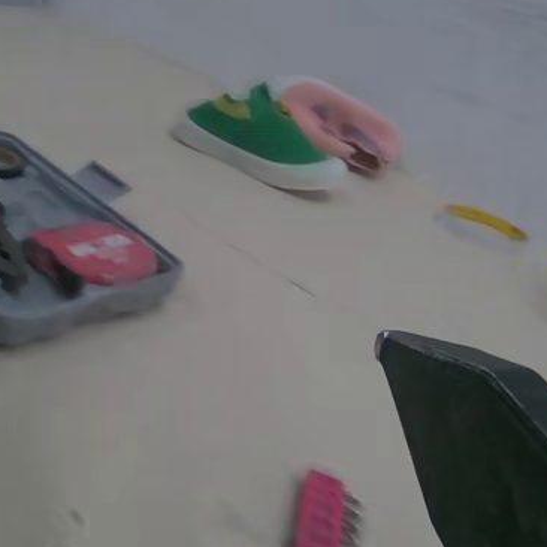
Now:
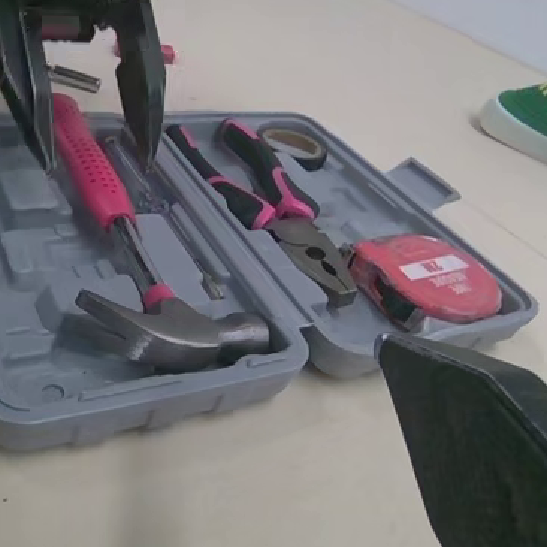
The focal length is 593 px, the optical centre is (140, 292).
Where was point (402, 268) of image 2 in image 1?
[71, 248]
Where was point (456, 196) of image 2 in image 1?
[128, 188]
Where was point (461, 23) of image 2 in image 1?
[172, 56]
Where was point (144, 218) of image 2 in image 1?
out of view
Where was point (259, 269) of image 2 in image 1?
out of view
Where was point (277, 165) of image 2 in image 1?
out of view
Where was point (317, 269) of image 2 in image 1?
out of view
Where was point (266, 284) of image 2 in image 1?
out of view
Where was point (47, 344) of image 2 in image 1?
out of view
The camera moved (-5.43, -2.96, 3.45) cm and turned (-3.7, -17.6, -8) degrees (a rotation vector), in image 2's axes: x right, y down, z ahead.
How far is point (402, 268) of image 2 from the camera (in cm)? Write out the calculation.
In image 1: (71, 248)
Lens distortion: small
With the camera's turn undone = (71, 248) rotated by (3.7, 17.6, 8) degrees = (264, 212)
Disparity in x = 264 − 402 = -138 px
Pixels from centre = 264 − 140 = 124 px
Depth = (focal length × move right − pixels from centre × move ahead) ÷ disparity = (593 × (-5.43) − 124 × 3.45) ÷ (-138) = (-3219.99 − 427.8) ÷ (-138) = -3647.79 ÷ (-138) = 26.4 cm
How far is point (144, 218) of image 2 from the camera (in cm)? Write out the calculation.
In image 1: out of view, so can't triangulate
Depth by eye ≈ 26.5 cm
